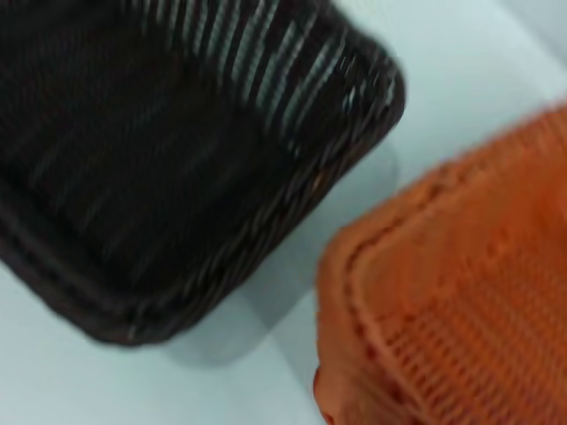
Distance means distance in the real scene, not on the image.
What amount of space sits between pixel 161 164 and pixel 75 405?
0.460 feet

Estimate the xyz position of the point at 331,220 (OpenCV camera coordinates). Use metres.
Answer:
(0.027, 0.004, 0.341)

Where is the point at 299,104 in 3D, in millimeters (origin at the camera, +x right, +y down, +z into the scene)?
(6, -67, 326)

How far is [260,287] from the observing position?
312 mm

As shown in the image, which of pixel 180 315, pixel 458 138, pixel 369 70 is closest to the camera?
pixel 180 315

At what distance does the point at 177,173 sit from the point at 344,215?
108 millimetres

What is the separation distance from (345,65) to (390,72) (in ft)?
0.093

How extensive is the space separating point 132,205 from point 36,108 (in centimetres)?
8.7

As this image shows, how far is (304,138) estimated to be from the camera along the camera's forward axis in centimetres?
33.4

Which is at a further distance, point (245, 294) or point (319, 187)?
point (245, 294)

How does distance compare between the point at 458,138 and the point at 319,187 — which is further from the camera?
the point at 458,138

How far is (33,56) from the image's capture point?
1.116 feet

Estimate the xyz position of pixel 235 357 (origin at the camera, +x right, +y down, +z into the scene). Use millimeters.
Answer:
(-30, 78, 293)

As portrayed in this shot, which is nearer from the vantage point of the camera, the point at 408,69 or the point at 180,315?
the point at 180,315

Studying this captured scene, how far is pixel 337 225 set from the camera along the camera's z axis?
34.0cm

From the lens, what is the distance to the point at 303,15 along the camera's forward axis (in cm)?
29.9

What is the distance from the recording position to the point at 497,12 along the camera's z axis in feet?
1.515

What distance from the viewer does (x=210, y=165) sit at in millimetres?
330

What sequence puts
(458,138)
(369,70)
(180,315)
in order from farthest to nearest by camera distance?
(458,138) → (369,70) → (180,315)

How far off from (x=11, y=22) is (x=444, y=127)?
0.987 feet

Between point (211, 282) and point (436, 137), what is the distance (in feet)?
0.789

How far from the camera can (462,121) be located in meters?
0.400

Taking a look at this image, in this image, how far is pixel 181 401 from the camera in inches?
10.95
